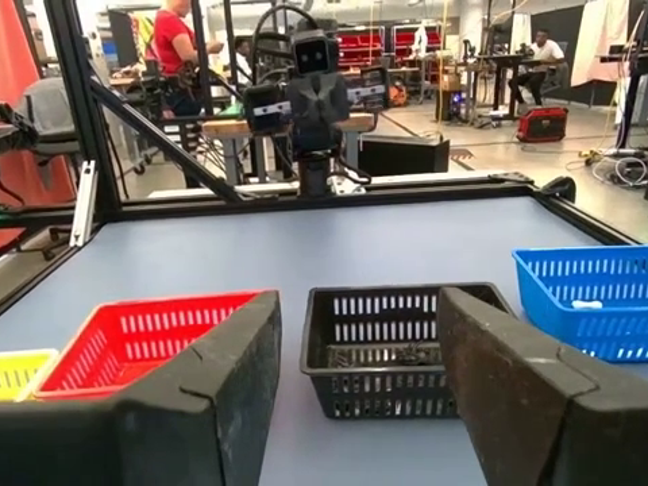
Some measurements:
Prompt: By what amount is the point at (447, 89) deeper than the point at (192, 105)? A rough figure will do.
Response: Roughly 1.6 m.

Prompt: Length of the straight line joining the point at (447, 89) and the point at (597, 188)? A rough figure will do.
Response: Roughly 1.6 m.

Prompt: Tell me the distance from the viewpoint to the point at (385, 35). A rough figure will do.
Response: Roughly 3.8 m.

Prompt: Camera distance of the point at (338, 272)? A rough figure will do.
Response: Roughly 0.5 m.

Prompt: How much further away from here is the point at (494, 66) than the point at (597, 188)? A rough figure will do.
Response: Roughly 0.8 m.

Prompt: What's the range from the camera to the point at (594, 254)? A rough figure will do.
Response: Roughly 0.4 m.

